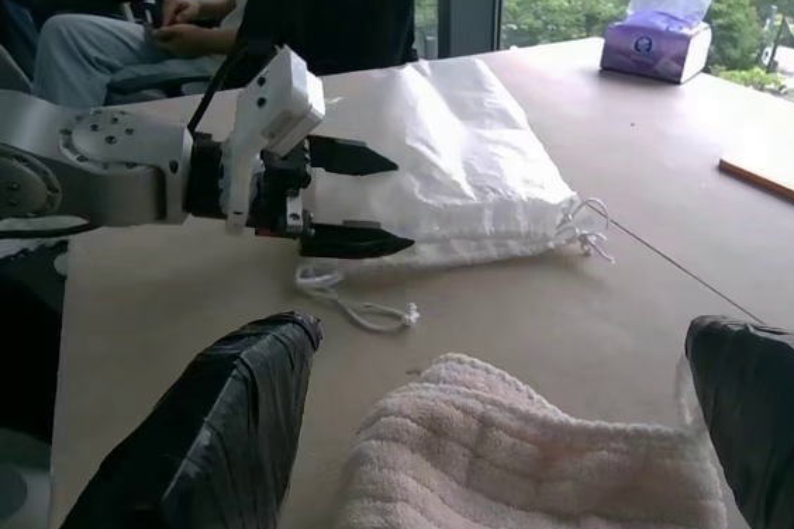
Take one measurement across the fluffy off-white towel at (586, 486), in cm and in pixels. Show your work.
Real size ≈ 13.2 cm
Opposite edges: (347, 486), (718, 486)
Apparent size = 718 − 347 = 371 px
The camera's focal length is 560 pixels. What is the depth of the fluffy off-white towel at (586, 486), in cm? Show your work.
Depth = focal length × real size ÷ apparent size = 560 × 13.2 ÷ 371 = 19.9 cm
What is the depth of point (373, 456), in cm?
20.5
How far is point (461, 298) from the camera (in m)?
0.352
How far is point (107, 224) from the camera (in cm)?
30.8
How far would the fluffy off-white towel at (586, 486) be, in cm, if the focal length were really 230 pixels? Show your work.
Depth = focal length × real size ÷ apparent size = 230 × 13.2 ÷ 371 = 8.2 cm
